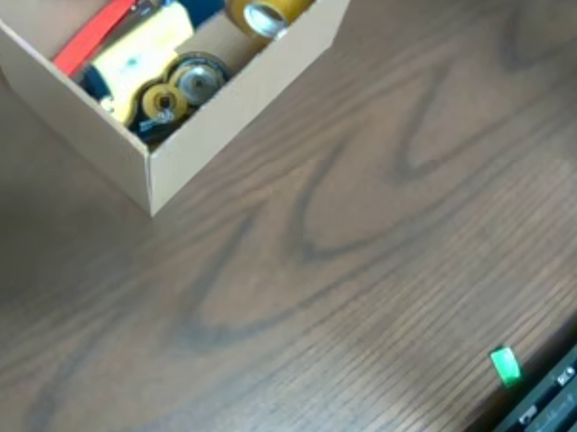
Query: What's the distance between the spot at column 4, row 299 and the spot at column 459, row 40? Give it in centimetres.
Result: 38.5 cm
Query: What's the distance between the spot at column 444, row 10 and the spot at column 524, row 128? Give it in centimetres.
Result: 11.3 cm
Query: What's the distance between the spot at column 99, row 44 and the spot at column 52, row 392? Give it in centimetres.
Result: 24.1 cm
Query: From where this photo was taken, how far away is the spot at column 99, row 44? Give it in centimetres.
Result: 43.8 cm
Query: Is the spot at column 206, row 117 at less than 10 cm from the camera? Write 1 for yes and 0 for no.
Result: 0
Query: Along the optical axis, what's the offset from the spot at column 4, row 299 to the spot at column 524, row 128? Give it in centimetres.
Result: 11.1 cm
